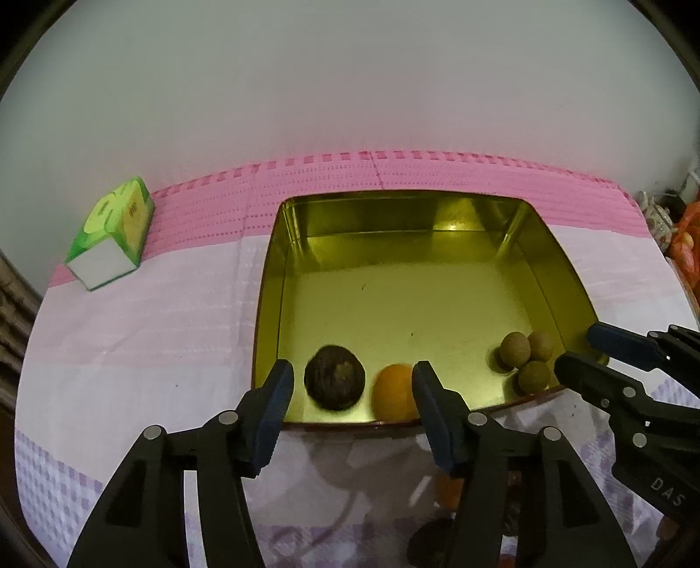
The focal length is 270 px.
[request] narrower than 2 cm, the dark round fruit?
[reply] no
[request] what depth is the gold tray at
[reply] 18.0 cm
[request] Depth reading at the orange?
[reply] 14.6 cm
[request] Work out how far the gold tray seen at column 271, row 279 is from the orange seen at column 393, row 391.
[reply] 10.9 cm
